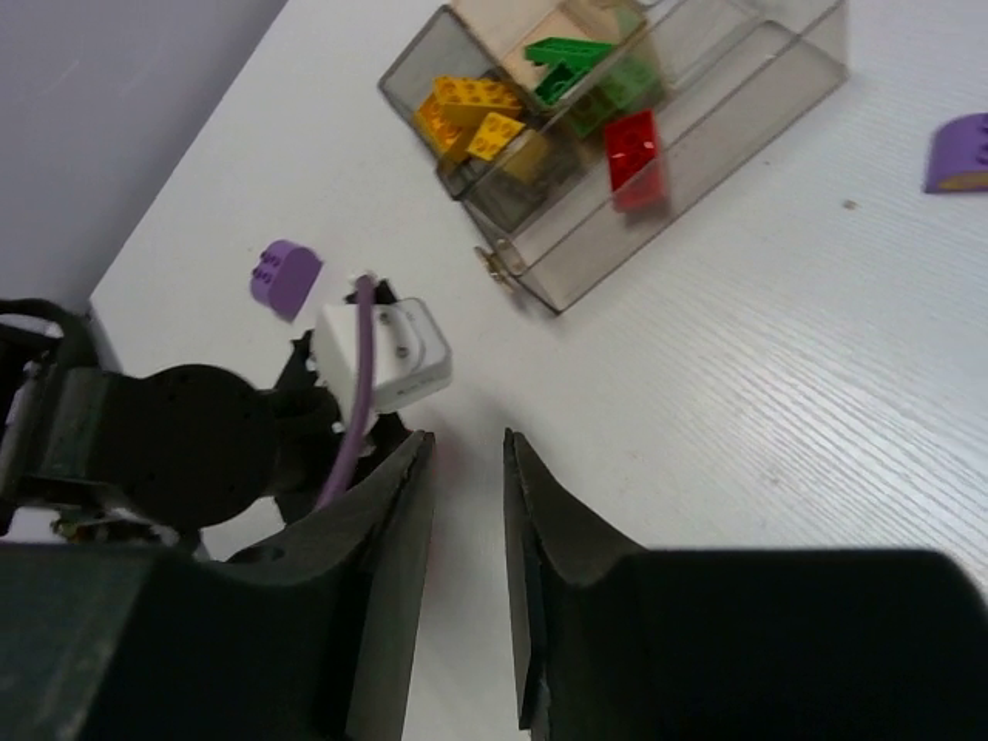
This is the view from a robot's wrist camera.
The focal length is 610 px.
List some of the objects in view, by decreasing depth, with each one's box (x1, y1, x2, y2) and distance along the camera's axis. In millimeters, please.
purple block: [250, 239, 323, 321], 525 mm
yellow block: [414, 94, 474, 164], 471 mm
yellow block: [434, 76, 523, 128], 441 mm
green block: [525, 37, 614, 69], 429 mm
green block: [534, 63, 588, 107], 422 mm
yellow block: [466, 113, 525, 162], 420 mm
clear plastic box: [381, 0, 848, 312], 390 mm
red block: [604, 110, 665, 211], 389 mm
yellow block: [497, 130, 551, 184], 388 mm
green block: [567, 86, 619, 139], 382 mm
green block: [599, 57, 664, 110], 376 mm

